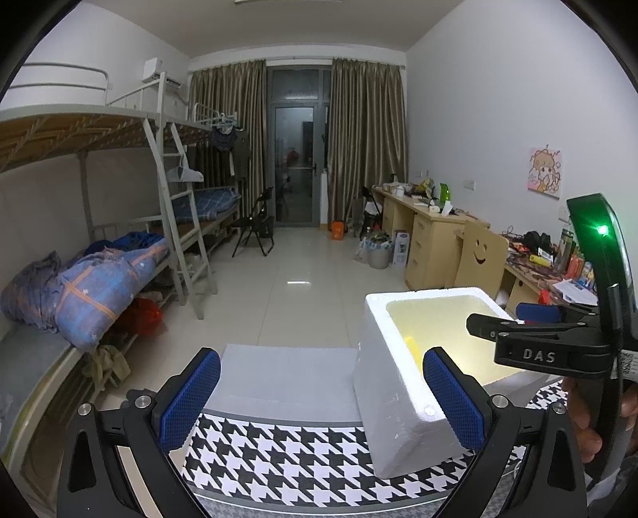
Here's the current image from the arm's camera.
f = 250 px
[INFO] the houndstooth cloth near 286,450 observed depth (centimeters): 25.0
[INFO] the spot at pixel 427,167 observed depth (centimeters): 265.1
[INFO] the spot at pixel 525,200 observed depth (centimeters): 116.4
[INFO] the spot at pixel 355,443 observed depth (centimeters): 26.0
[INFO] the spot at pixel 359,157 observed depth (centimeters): 322.9
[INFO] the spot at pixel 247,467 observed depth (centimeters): 22.1
